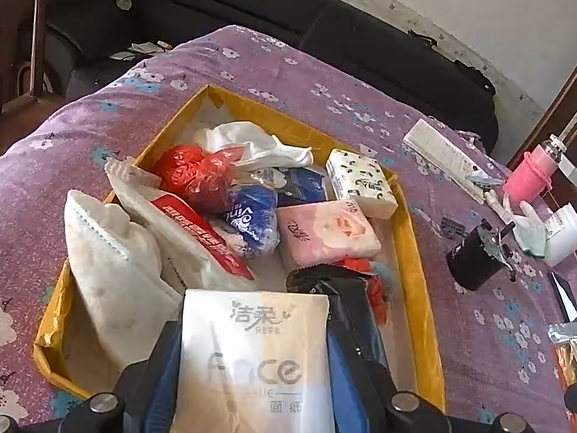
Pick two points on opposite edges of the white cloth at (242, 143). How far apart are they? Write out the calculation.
Physical size ≈ 8.2 cm
Edge pixels: (210, 129), (294, 167)
Size in the image = √((294 - 210)² + (167 - 129)²) = 92 px
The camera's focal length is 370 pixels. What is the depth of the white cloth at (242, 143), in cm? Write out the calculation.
Depth = focal length · physical size / size in the image = 370 · 8.2 / 92 = 33.0 cm
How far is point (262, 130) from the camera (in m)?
0.382
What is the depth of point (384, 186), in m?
0.338
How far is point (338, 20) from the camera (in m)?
1.395
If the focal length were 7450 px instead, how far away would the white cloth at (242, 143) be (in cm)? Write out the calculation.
Depth = focal length · physical size / size in the image = 7450 · 8.2 / 92 = 664.0 cm
